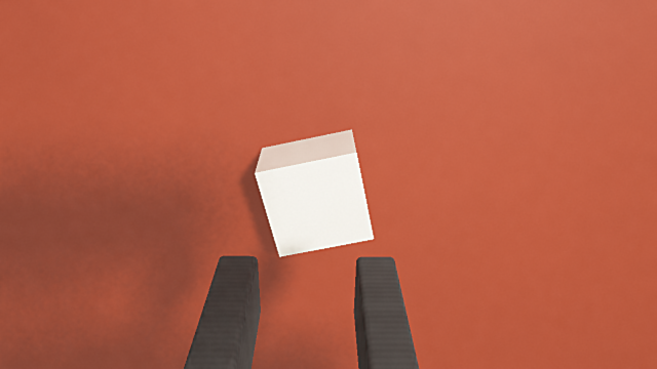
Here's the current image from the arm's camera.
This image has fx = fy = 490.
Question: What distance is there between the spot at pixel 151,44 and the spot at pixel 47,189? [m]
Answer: I'd say 0.070 meters.

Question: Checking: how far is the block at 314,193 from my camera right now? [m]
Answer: The camera is 0.161 meters from the block at 314,193.

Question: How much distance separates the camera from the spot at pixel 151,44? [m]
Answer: Depth: 0.162 meters.

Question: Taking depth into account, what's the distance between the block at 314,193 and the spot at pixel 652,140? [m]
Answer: Roughly 0.126 meters.

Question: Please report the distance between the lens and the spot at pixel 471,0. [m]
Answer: The depth is 0.159 meters.

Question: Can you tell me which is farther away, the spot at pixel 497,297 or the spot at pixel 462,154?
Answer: I'd go with the spot at pixel 497,297.

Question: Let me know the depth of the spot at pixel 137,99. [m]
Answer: Maybe 0.170 meters.

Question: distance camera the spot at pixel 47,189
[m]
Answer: It's about 0.183 meters away.

